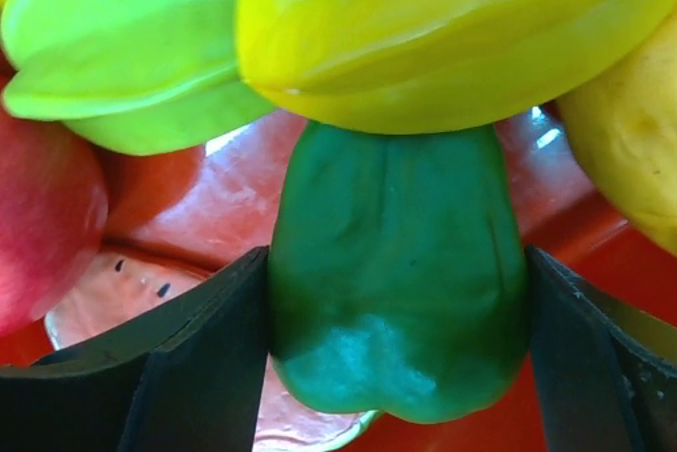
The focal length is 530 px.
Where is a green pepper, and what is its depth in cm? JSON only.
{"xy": [399, 275], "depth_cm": 11.4}
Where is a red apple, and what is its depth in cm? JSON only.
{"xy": [37, 194], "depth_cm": 14.1}
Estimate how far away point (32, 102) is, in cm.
12.9
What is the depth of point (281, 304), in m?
0.121
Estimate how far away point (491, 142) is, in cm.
12.8
